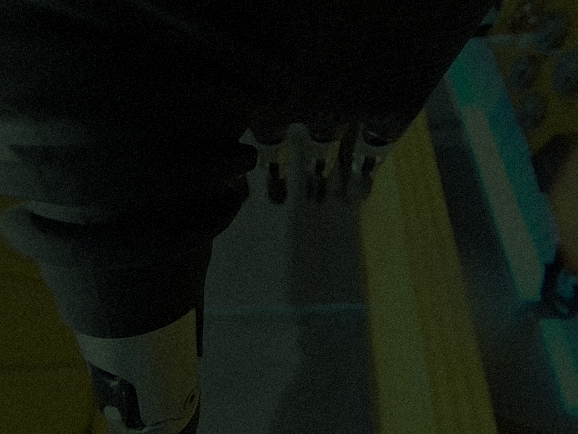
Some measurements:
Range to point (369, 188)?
147 mm
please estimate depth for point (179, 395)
95 mm
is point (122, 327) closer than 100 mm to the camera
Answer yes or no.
yes
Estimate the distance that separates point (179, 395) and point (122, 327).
37 mm
